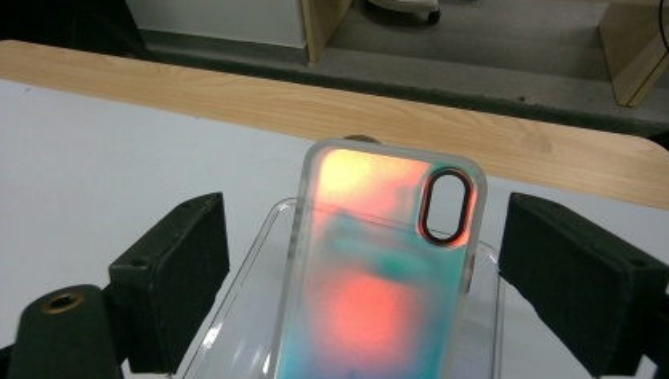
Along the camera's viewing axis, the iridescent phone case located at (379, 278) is 142 millimeters out.
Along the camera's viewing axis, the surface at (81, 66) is 425 millimeters out.
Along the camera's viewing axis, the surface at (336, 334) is 143 millimeters out.
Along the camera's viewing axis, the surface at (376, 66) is 1421 millimeters out.
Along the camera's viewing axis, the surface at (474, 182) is 134 millimeters out.
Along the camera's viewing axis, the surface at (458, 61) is 1415 millimeters out.
